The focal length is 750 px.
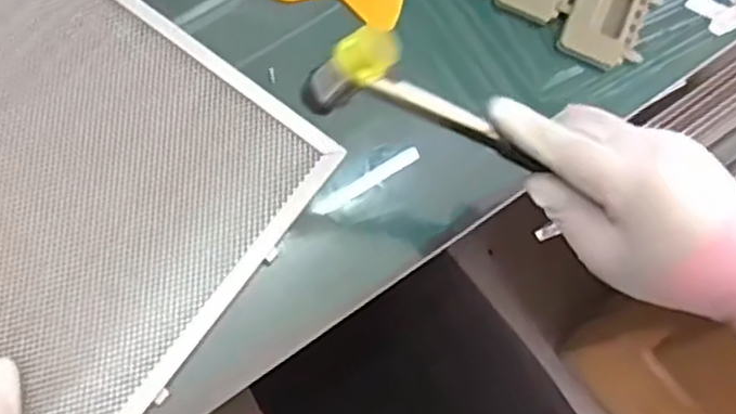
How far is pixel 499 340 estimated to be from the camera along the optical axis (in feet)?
2.196

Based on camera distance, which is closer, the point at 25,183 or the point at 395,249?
the point at 25,183

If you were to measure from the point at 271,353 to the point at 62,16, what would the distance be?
26.7cm

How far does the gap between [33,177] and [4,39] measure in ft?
0.323

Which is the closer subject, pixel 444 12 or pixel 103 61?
pixel 103 61

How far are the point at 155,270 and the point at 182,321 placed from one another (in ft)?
0.124

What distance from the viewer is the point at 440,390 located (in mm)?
627

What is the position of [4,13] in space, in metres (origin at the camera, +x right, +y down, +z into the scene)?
(-0.244, -0.131, 0.471)

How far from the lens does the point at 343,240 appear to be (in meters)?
0.619

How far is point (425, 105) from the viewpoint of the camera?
40.1cm

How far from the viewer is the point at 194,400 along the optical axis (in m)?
0.457

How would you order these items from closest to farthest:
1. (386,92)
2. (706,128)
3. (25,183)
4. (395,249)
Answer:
(386,92) → (25,183) → (395,249) → (706,128)

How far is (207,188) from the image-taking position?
18.86 inches

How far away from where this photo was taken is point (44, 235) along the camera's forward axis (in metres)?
0.442

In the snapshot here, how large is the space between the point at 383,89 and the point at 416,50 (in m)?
0.506

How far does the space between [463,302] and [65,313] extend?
1.177 ft

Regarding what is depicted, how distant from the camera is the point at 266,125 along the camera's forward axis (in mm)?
492

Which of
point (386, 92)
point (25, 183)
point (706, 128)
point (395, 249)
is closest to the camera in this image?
point (386, 92)

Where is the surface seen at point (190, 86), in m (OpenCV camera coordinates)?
(-0.120, -0.081, 0.489)

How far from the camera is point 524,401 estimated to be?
25.08 inches

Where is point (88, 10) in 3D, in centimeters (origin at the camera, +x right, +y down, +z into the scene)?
(-19.0, -13.5, 48.6)

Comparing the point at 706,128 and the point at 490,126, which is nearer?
the point at 490,126

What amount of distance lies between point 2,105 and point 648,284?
0.399 metres
